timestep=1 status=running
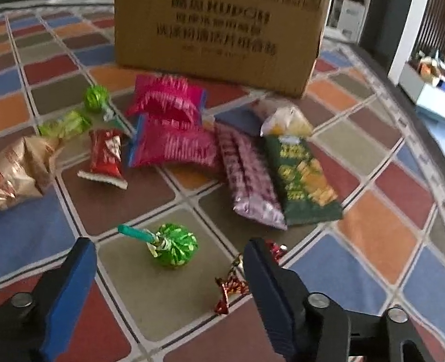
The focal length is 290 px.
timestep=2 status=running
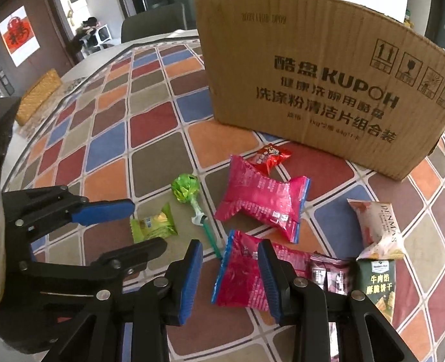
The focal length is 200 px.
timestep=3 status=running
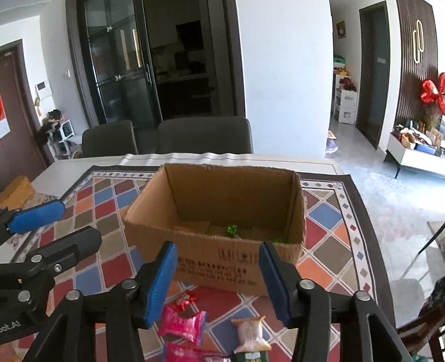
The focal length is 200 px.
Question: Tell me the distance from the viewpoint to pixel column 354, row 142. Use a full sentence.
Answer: Seen from the camera, pixel column 354, row 142 lies at a depth of 233.8 cm.

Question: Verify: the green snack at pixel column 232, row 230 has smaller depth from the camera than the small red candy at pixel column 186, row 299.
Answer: no

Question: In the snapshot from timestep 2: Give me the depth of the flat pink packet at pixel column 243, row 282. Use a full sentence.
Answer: Seen from the camera, the flat pink packet at pixel column 243, row 282 lies at a depth of 11.9 cm.

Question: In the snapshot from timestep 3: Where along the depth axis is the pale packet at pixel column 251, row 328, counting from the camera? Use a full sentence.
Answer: The estimated depth of the pale packet at pixel column 251, row 328 from the camera is 21.8 cm.

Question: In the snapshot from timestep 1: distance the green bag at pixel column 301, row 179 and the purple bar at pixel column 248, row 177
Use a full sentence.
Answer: distance from the green bag at pixel column 301, row 179 to the purple bar at pixel column 248, row 177 is roughly 4.7 cm

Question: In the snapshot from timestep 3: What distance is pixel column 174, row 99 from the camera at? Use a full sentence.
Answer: The distance from the camera to pixel column 174, row 99 comes out to 295.5 cm.

